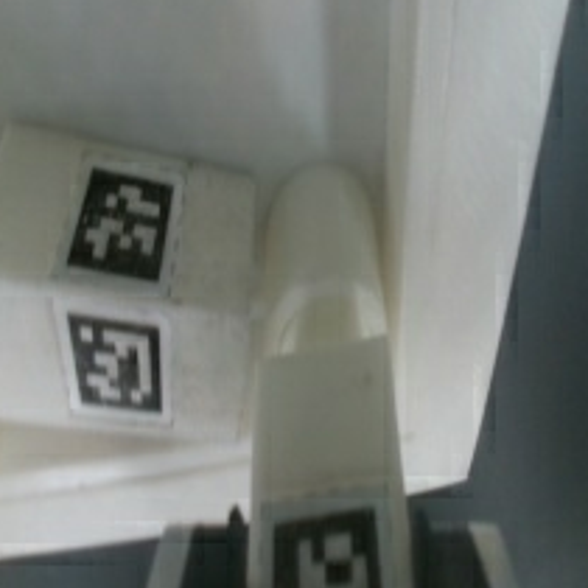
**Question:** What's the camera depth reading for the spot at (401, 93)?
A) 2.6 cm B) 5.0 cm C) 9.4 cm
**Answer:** C

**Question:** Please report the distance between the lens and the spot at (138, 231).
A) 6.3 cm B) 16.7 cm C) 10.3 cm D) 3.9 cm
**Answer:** C

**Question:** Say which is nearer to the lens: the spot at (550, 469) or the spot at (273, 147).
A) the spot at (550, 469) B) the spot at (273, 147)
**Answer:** B

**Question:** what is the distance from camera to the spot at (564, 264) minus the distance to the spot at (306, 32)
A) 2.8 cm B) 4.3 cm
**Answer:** B

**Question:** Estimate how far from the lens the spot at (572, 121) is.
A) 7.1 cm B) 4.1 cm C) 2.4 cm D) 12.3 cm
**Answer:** D

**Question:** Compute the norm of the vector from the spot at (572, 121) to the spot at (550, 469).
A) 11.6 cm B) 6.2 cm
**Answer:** A

